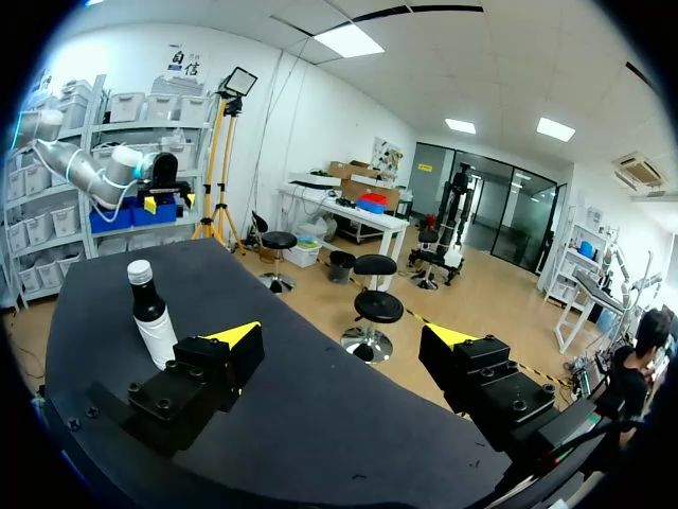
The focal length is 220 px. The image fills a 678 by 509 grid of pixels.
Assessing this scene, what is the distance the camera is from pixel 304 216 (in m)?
3.241

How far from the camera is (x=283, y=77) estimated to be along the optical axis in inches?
84.10

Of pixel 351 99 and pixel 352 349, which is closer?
pixel 352 349

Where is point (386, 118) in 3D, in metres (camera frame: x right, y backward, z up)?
(0.885, -4.037, 2.729)

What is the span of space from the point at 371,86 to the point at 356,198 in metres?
1.978

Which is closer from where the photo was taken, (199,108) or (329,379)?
(329,379)

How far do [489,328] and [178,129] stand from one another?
3.340 m

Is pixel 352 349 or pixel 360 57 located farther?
pixel 360 57

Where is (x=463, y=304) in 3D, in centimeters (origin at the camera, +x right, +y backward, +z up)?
(139.5, -228.1, -64.9)

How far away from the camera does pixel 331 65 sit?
92.06 inches

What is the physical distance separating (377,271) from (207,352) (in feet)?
4.694

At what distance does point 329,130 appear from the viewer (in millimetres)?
3090

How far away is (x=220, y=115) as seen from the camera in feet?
4.376

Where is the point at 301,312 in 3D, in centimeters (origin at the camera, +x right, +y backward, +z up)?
(-33.9, -171.9, -50.5)

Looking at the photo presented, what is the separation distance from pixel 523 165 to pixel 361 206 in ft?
15.558

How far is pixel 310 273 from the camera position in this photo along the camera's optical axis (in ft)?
7.791

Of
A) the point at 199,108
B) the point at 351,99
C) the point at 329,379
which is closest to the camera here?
the point at 329,379

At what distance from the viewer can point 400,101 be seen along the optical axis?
10.986ft

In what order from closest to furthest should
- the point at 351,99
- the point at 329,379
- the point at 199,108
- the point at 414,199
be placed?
the point at 329,379, the point at 199,108, the point at 351,99, the point at 414,199

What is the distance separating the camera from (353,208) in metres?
2.166

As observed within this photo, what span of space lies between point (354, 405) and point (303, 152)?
3.102 meters

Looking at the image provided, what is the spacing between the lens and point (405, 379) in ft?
4.055

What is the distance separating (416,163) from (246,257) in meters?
5.019
